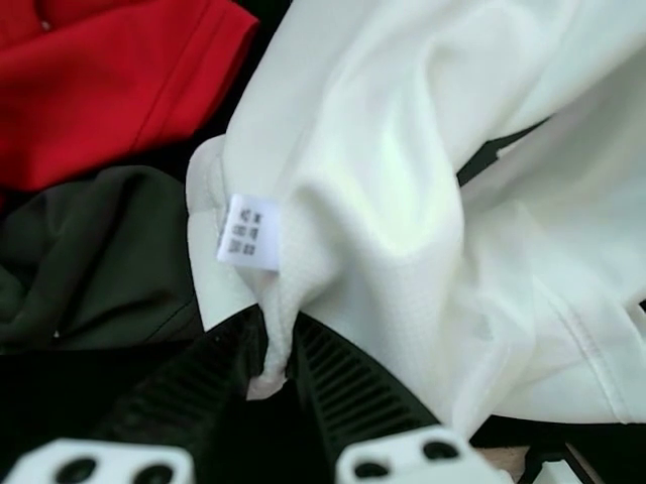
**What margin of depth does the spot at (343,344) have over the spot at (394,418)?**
2.1 centimetres

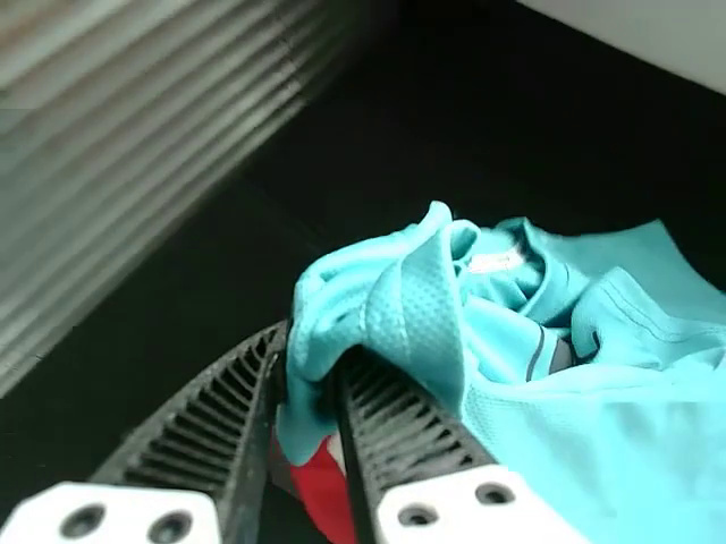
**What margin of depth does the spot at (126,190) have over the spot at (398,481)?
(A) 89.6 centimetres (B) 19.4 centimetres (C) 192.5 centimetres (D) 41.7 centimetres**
D

